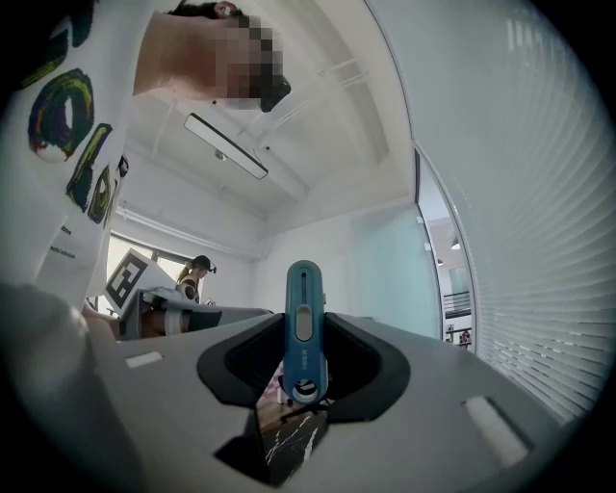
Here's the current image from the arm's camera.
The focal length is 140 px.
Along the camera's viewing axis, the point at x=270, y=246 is 3.01 m out.
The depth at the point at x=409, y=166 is 1.24 m.
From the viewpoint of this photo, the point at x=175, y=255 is 2.20 m away.
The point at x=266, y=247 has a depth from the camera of 3.09 m.
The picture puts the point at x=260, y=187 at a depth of 2.87 m.
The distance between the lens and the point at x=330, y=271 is 2.02 m.
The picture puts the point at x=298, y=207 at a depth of 2.94 m.
